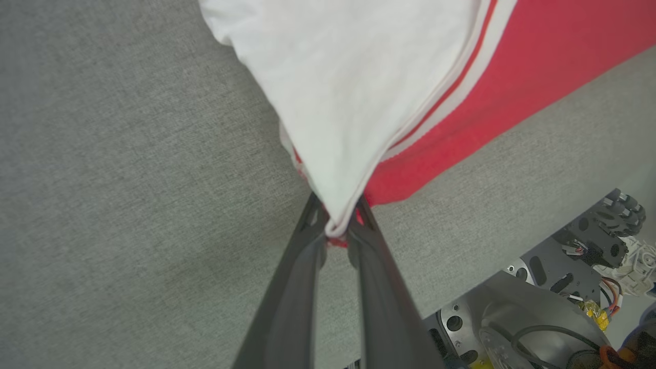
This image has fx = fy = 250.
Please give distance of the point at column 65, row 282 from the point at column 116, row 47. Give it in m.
0.110 m
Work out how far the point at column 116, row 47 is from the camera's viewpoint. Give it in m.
0.104 m
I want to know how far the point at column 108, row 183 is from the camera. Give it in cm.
10.9 cm
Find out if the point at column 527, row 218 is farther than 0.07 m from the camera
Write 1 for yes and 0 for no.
1
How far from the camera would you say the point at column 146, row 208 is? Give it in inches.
4.4 in
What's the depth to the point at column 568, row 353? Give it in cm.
25.0 cm
